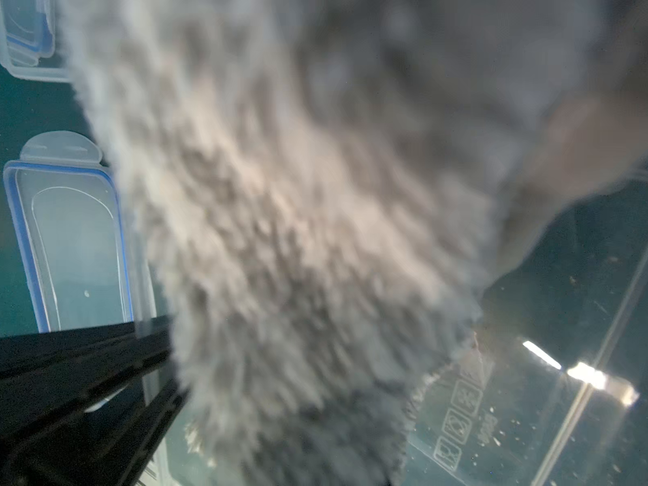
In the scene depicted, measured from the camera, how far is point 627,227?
106 millimetres

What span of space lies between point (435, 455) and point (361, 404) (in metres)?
0.125

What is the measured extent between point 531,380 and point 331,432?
4.52 inches

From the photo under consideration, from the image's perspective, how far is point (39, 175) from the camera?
9.80 inches

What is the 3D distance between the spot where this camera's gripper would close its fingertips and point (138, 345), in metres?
0.071

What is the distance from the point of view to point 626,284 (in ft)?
0.363

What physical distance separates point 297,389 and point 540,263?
0.369ft

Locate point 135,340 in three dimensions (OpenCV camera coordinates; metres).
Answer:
(-0.070, 0.033, 0.100)

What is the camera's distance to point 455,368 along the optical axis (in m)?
0.145

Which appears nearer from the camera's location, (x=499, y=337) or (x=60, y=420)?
(x=60, y=420)

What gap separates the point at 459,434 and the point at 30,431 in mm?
176

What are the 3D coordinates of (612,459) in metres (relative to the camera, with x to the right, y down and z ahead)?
(0.126, 0.089, 0.128)

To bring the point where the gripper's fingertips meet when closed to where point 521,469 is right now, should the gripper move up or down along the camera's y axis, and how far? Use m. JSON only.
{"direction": "down", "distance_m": 0.059}

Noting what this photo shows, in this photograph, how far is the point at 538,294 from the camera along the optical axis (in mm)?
123

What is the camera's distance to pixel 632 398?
12.0 cm

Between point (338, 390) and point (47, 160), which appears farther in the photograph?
point (47, 160)

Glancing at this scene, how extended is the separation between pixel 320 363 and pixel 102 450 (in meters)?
0.074

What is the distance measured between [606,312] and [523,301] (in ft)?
0.090

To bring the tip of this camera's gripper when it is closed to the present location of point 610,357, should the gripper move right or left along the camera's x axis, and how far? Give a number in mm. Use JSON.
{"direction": "right", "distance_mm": 116}

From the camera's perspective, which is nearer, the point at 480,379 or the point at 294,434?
the point at 294,434

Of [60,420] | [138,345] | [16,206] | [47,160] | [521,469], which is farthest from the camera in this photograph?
[16,206]

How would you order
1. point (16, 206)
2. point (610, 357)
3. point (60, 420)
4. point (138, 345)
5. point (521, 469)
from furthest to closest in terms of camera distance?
point (16, 206), point (521, 469), point (610, 357), point (138, 345), point (60, 420)

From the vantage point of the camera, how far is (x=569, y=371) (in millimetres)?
126

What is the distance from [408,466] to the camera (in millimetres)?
171

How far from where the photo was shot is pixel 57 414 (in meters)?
0.072

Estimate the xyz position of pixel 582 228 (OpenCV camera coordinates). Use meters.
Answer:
(0.103, -0.005, 0.111)

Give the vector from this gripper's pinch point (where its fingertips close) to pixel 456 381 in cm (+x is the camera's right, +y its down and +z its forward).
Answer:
(6.6, 2.0, 5.0)
